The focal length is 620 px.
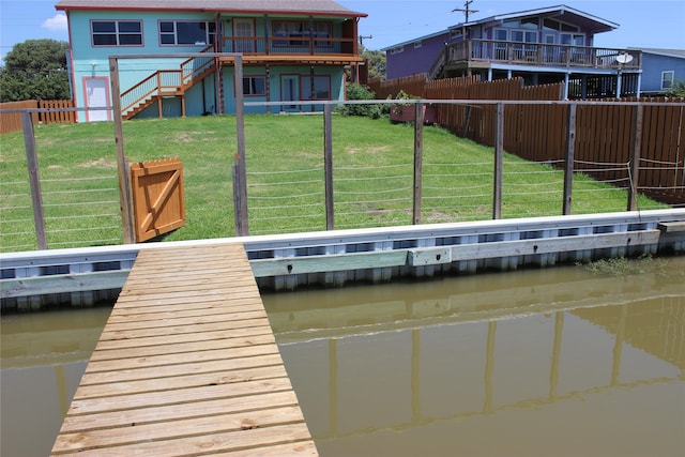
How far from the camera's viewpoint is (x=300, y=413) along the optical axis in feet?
11.9

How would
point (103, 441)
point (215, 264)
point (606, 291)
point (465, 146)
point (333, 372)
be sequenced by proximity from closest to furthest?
point (103, 441) < point (333, 372) < point (215, 264) < point (606, 291) < point (465, 146)

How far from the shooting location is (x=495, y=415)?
16.4 ft

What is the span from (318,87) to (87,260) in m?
22.9

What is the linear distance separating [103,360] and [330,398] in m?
1.88

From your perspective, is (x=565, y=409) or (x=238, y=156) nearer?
(x=565, y=409)

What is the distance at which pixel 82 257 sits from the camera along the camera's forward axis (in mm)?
7410

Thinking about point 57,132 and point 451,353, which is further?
point 57,132

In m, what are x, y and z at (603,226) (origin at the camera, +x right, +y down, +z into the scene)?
(3.98, -0.03, 9.45)

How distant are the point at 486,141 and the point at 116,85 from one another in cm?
1207

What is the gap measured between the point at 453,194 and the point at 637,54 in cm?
2319

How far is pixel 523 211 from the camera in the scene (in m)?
10.8

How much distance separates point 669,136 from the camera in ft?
38.6

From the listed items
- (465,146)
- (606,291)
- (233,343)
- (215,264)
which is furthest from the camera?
(465,146)

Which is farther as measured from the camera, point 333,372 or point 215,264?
point 215,264

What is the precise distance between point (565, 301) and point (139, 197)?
5657mm

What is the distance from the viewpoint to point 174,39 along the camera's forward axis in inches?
1060

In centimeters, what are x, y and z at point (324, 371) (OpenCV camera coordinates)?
(-17, 136, 587)

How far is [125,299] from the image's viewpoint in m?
5.87

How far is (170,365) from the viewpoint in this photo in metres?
4.36

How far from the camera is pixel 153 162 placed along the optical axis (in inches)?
330

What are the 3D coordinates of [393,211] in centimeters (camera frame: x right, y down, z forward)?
(86, -29, 1049)

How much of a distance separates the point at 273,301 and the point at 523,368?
335cm
